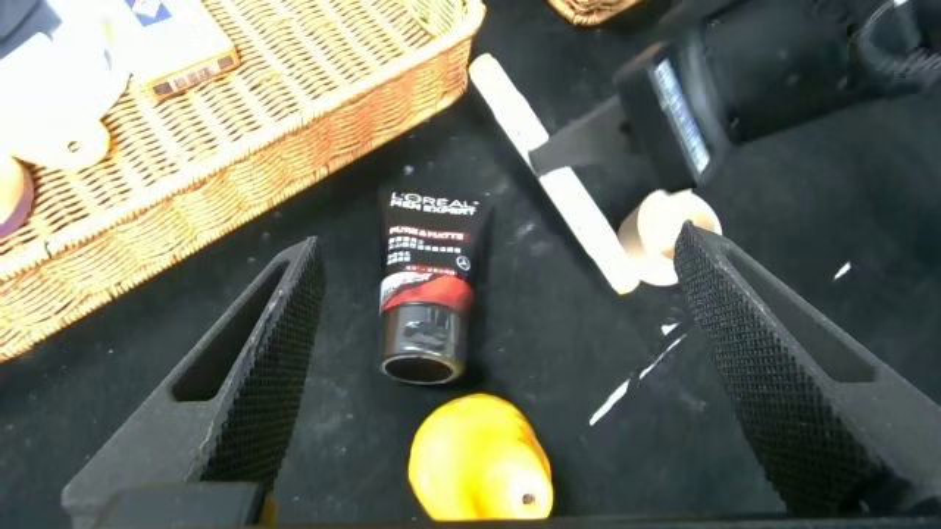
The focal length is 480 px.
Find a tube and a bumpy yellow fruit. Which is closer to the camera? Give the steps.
Tube: pixel (435, 225), depth ≈ 29.4 cm
Bumpy yellow fruit: pixel (478, 463), depth ≈ 20.6 cm
Comparison: 20.6 < 29.4
Answer: bumpy yellow fruit
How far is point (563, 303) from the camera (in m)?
0.308
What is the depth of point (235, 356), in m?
0.081
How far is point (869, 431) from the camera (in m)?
0.067
